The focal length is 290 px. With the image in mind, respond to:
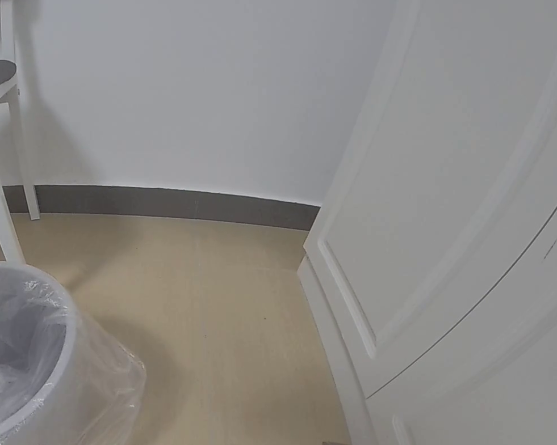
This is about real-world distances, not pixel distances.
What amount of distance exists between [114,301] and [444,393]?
596mm

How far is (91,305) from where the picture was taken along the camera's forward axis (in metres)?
0.498

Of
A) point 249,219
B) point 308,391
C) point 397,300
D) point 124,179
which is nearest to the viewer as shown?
point 397,300

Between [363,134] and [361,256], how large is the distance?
0.226 meters

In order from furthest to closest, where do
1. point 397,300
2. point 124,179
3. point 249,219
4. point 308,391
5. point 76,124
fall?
point 249,219 → point 124,179 → point 76,124 → point 308,391 → point 397,300

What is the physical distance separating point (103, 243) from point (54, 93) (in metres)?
0.398

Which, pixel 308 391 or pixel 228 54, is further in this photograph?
pixel 228 54

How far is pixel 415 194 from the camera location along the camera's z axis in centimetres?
44.9

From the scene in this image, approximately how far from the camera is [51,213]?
0.699 metres

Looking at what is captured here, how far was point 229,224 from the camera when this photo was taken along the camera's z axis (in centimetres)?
90.9

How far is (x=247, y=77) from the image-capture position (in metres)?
0.701

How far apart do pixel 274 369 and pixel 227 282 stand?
0.244m

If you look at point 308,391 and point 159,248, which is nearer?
point 308,391

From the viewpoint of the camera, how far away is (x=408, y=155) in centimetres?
47.0

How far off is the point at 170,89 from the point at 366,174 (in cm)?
46.7

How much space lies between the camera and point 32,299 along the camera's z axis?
0.239m

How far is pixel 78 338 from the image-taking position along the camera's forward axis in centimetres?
21.5

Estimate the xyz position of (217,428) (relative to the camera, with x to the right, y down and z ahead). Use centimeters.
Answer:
(-8.2, 33.0, 39.2)

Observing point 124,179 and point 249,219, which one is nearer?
point 124,179

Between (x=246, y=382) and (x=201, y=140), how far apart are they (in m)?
0.589

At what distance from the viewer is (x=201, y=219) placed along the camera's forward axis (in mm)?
882

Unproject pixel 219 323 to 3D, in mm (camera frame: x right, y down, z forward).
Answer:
(-117, 208, 578)

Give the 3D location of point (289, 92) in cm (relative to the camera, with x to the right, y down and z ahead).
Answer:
(3.9, -32.3, 75.1)
